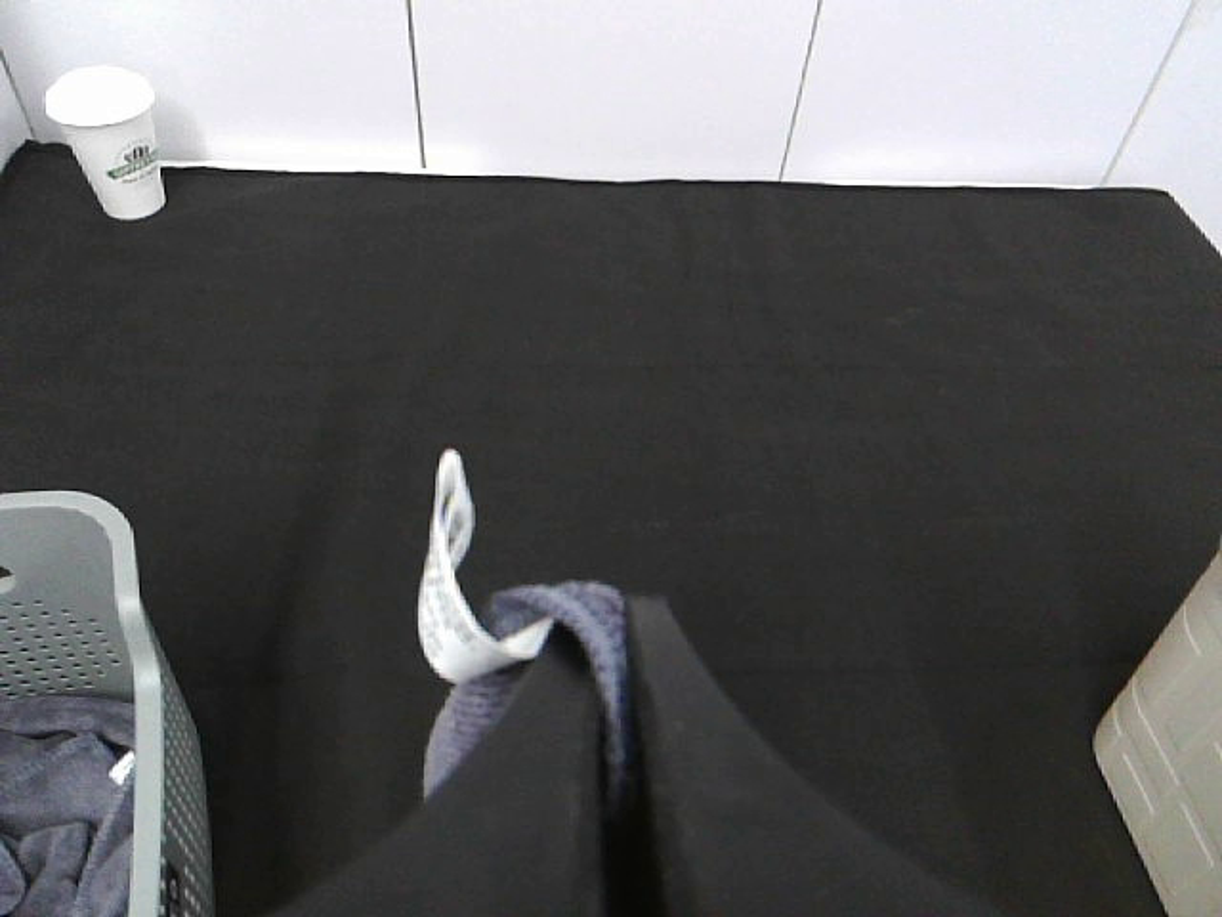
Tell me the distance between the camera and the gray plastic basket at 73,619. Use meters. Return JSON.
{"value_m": 0.517}
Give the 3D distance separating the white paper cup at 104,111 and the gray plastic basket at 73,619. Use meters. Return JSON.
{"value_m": 0.584}
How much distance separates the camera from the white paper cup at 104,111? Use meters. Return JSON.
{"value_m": 0.901}
